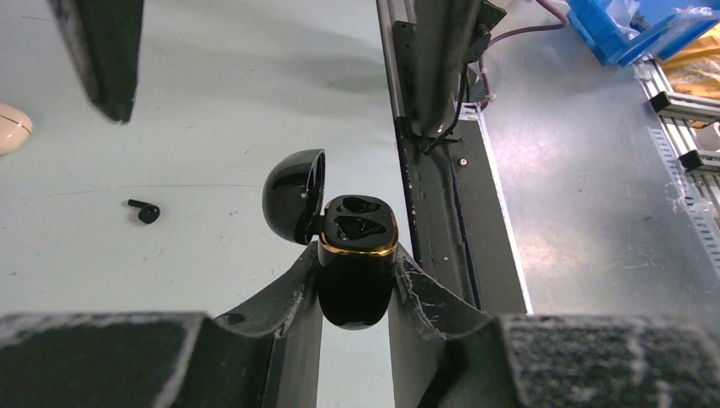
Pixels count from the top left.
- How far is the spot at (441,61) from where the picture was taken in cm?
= 10.1
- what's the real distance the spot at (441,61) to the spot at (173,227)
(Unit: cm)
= 30.7
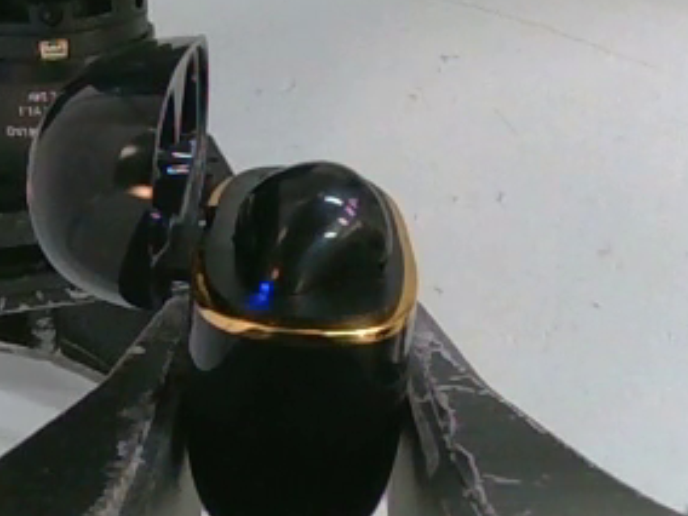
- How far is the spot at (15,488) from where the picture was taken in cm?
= 8.5
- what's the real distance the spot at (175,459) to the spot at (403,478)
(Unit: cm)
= 2.0
